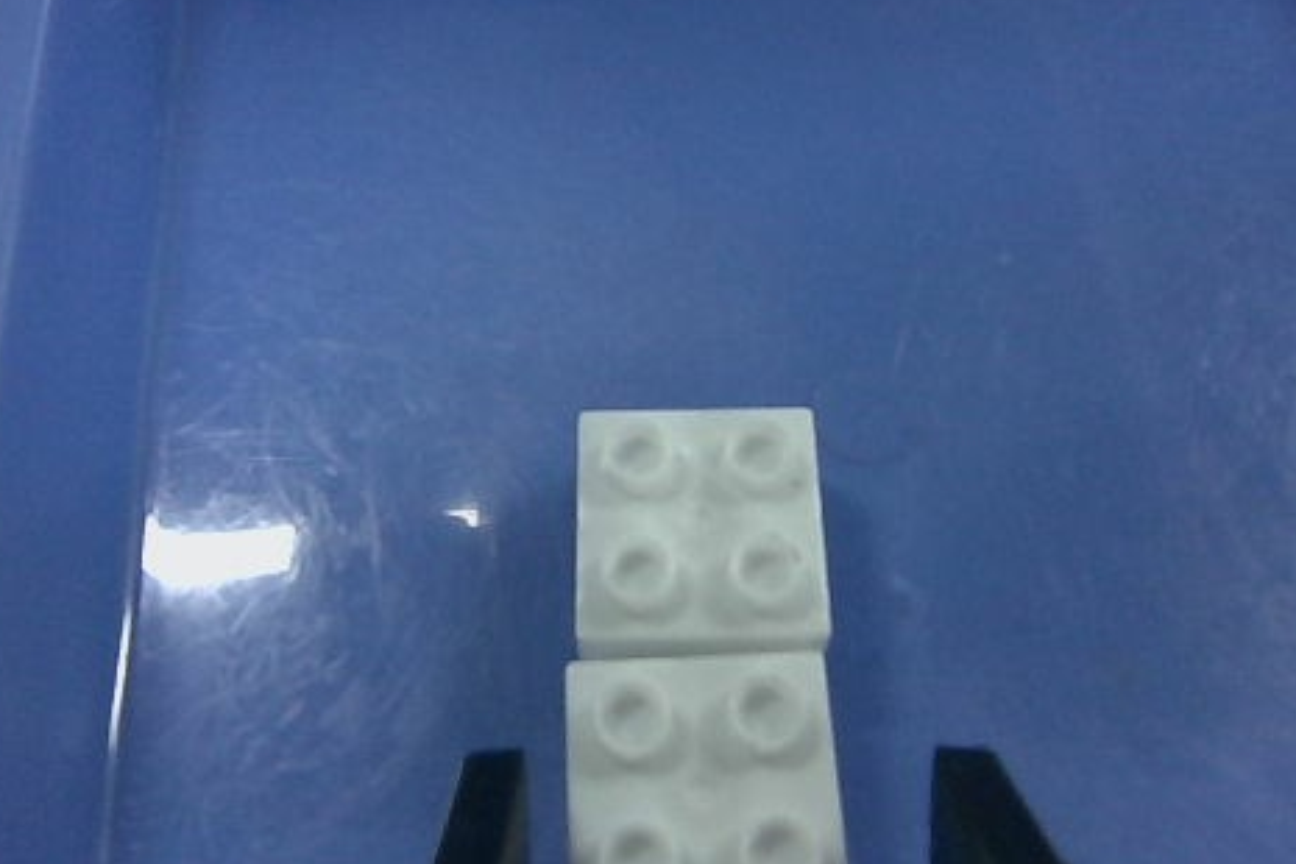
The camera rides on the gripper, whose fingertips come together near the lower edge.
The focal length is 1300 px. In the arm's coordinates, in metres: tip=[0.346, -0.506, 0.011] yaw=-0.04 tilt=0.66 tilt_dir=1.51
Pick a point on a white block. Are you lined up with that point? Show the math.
White block: at (698, 759)
Going straight down, the gripper lands at: (728, 823)
Gap right in the image ≈ -0.004 m
Gap up in the image ≈ 0.006 m
Image right, in the arm's axes = (cos(yaw), sin(yaw)) = (cos(-0.04), sin(-0.04)) = (0.999, -0.040)
Image up, in the arm's axes = (-sin(yaw), cos(yaw)) = (0.040, 0.999)
Move = gap right × image right + gap up × image up = -0.004 × (0.999, -0.040) + 0.006 × (0.040, 0.999) = (-0.004, 0.006) m
New position = tip + move = (0.346, -0.506) + (-0.004, 0.006) = (0.342, -0.500) m
Distance to move = √((-0.004)² + 0.006²) = 0.007 m
Lined up (within 0.02 m)? 0.007 < 0.02, so yes
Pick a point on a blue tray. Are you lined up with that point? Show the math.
Blue tray: at (1001, 79)
Going straight down, the gripper lands at: (728, 823)
Gap right in the image ≈ 0.056 m
Gap up in the image ≈ 0.127 m
Image right, in the arm's axes = (cos(yaw), sin(yaw)) = (cos(-0.04), sin(-0.04)) = (0.999, -0.040)
Image up, in the arm's axes = (-sin(yaw), cos(yaw)) = (0.040, 0.999)
Move = gap right × image right + gap up × image up = 0.056 × (0.999, -0.040) + 0.127 × (0.040, 0.999) = (0.061, 0.125) m
New position = tip + move = (0.346, -0.506) + (0.061, 0.125) = (0.407, -0.381) m
Distance to move = √(0.061² + 0.125²) = 0.139 m
Lined up (within 0.02 m)? 0.139 ≥ 0.02, so no
